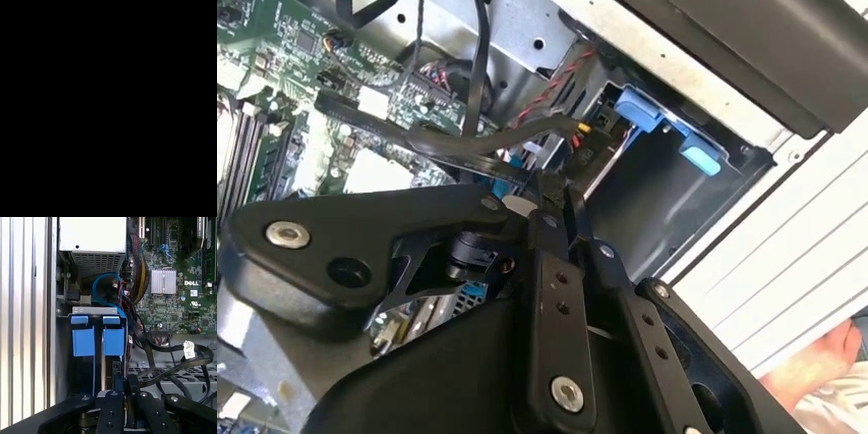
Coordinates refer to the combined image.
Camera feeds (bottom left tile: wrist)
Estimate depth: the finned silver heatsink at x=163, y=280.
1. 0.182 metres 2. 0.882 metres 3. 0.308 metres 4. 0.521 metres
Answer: 3. 0.308 metres
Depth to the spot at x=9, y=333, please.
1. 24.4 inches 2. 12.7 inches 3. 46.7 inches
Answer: 2. 12.7 inches
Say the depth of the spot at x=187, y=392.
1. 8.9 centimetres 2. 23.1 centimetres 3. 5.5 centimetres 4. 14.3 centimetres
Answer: 2. 23.1 centimetres
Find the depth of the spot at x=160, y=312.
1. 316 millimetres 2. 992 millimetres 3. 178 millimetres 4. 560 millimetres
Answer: 1. 316 millimetres
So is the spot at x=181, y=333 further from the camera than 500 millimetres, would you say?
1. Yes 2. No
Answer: 2. No
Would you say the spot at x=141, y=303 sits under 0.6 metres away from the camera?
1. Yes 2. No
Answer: 1. Yes
